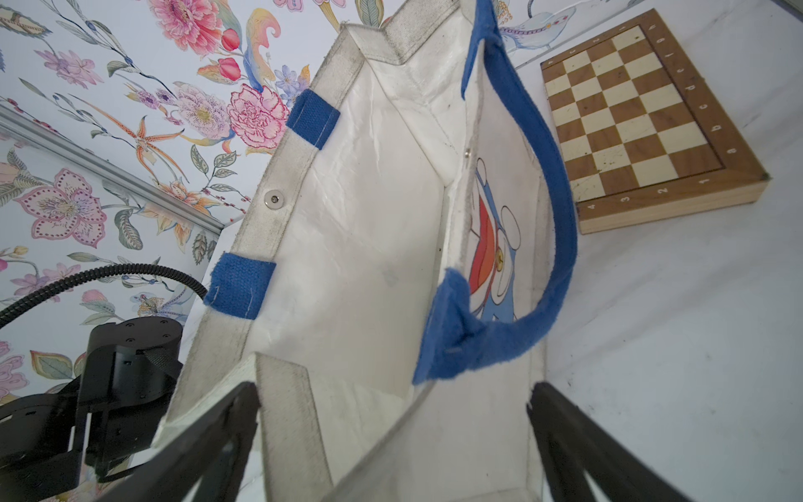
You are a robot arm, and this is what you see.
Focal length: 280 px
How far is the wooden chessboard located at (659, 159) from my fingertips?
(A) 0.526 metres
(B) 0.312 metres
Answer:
B
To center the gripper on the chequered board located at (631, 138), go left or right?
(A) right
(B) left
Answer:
A
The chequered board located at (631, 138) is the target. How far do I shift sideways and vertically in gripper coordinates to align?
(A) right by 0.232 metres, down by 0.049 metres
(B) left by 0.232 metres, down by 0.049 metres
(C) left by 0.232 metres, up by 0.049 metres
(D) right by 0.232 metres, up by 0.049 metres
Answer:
D
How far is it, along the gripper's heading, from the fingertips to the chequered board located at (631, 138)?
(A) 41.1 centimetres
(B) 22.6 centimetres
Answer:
B
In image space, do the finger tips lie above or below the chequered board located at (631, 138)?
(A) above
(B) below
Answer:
B
